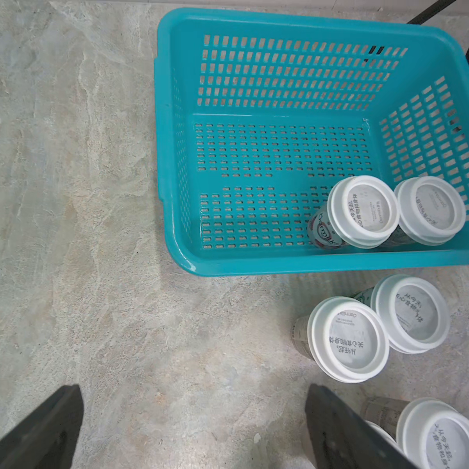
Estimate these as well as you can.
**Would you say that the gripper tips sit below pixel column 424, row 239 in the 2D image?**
Yes.

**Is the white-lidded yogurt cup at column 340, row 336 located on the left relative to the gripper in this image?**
No.

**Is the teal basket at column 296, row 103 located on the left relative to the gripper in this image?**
No.

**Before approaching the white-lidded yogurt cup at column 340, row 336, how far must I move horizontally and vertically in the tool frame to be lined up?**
Right 132 millimeters, then down 91 millimeters.

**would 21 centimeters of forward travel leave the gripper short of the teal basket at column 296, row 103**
Yes.

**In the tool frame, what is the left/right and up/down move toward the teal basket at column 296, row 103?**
Right 136 millimeters, then up 87 millimeters.

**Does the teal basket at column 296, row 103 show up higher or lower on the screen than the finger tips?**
Higher.

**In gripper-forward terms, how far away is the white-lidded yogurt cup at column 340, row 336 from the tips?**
About 117 millimeters.

